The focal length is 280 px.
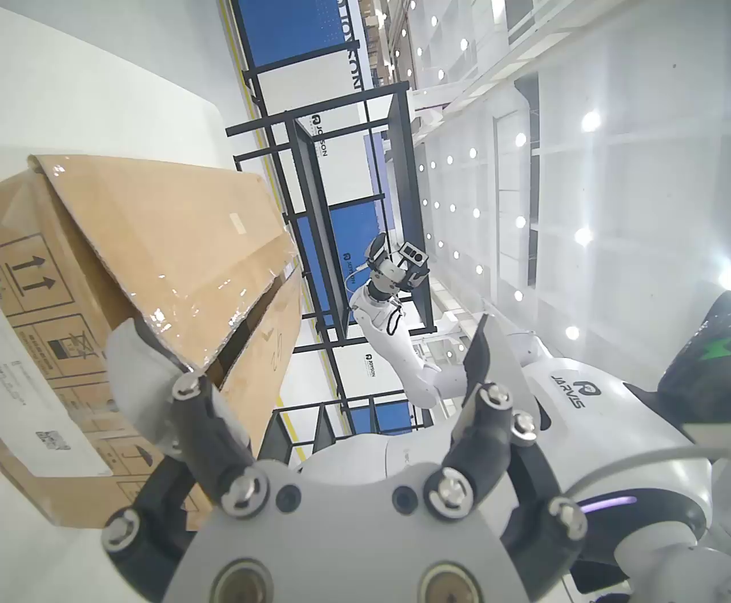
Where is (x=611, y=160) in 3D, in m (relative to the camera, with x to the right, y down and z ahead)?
(3.504, -1.947, 3.379)

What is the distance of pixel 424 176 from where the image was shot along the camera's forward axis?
640.2cm

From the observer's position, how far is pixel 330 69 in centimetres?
257.4

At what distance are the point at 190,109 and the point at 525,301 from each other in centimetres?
588.0

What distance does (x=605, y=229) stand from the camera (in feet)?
12.020

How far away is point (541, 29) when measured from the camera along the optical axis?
3.216m

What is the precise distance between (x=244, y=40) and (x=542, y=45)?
12.962ft

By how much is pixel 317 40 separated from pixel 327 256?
8.985ft

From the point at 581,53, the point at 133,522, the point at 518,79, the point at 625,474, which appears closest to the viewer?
the point at 133,522

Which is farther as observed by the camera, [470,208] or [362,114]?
[470,208]

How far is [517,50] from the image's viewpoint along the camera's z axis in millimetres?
3523

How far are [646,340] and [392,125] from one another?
4.785 metres

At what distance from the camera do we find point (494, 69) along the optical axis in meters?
3.857

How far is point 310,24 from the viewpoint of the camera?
7.928 feet

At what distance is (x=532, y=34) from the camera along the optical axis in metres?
3.310

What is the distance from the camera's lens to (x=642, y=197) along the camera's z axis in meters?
3.180

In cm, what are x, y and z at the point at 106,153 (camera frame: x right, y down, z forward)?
(-28.7, -18.1, 30.1)

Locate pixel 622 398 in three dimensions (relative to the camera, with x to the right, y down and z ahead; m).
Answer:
(0.392, 0.132, 0.367)

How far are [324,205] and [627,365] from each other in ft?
16.507

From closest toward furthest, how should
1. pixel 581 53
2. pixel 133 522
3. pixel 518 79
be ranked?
pixel 133 522 < pixel 581 53 < pixel 518 79

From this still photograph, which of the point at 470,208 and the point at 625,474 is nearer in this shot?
the point at 625,474

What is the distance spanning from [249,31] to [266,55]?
0.261 meters

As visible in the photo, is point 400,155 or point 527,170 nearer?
point 400,155
